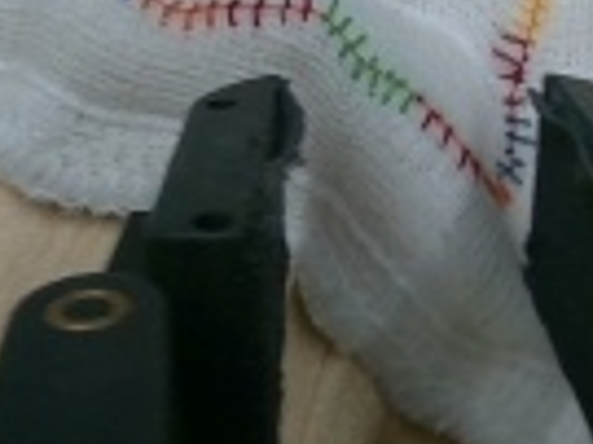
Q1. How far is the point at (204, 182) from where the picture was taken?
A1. It's about 0.082 m away.

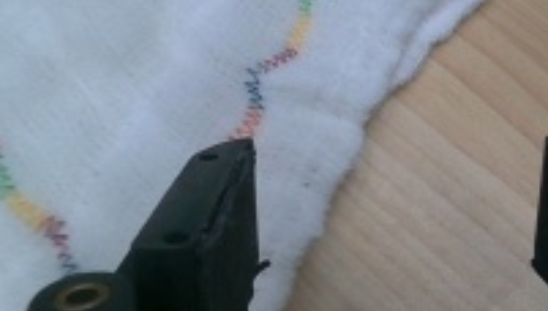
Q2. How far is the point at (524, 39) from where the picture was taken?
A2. It's about 0.178 m away.

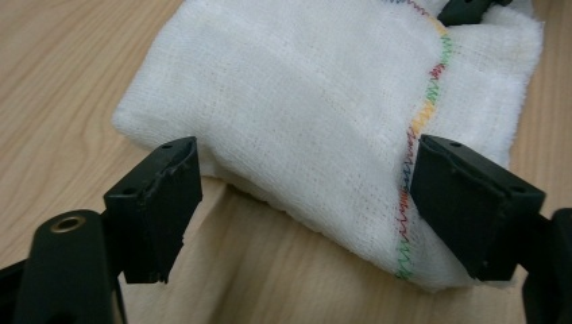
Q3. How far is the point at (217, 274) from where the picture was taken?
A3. It's about 0.099 m away.

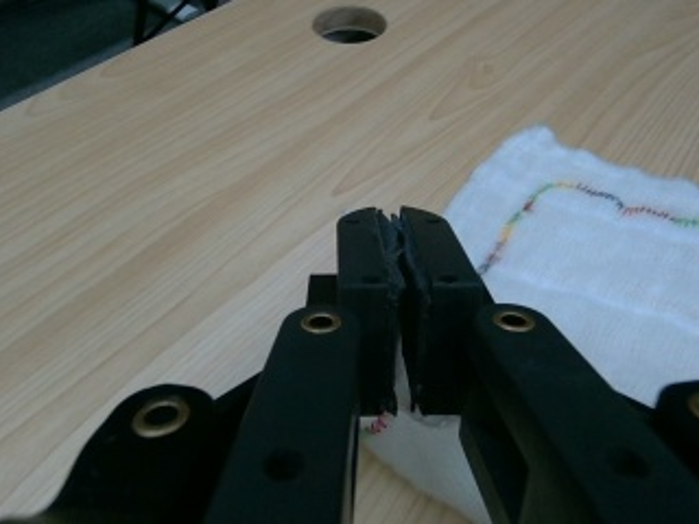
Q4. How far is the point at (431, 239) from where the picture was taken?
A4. It's about 0.100 m away.

